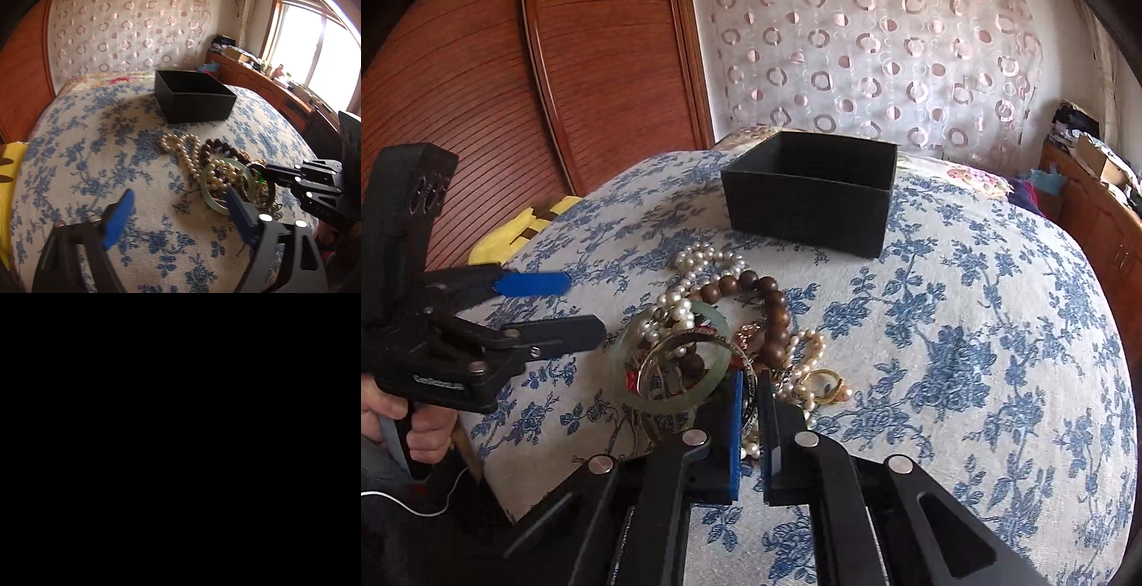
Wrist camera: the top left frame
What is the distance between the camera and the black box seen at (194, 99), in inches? 8.0 in.
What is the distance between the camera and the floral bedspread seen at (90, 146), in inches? 6.8 in.
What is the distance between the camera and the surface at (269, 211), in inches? 5.5 in.
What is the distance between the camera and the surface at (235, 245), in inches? 4.6 in.
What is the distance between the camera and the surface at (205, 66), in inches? 62.9 in.
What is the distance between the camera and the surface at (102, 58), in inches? 54.2 in.
